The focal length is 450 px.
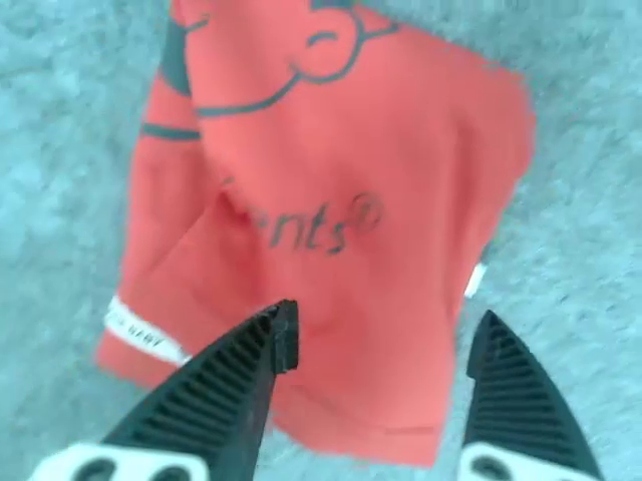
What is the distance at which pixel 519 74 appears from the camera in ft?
0.64

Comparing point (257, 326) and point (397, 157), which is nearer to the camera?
point (257, 326)

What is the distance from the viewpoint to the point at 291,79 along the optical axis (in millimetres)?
161

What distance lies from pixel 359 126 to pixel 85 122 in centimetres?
10.1

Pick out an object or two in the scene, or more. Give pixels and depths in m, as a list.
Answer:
- red folded shirt (331, 200): 0.171 m
- small white label (141, 332): 0.180 m

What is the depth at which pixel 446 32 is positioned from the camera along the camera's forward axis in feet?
0.60

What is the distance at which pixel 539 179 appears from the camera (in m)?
0.21

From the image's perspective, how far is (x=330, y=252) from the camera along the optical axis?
177 mm

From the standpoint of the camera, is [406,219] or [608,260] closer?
[406,219]

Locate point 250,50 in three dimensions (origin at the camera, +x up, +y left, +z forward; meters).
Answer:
(0.064, 0.023, 0.157)

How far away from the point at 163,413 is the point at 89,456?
0.02m

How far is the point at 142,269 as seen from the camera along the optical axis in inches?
6.97

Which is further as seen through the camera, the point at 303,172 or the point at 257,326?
the point at 303,172

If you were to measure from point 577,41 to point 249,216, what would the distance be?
0.516ft

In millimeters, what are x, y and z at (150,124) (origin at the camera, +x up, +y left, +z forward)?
(42, 62, 170)

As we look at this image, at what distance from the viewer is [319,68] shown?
0.531ft

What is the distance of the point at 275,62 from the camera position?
159mm

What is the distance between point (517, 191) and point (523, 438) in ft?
0.50
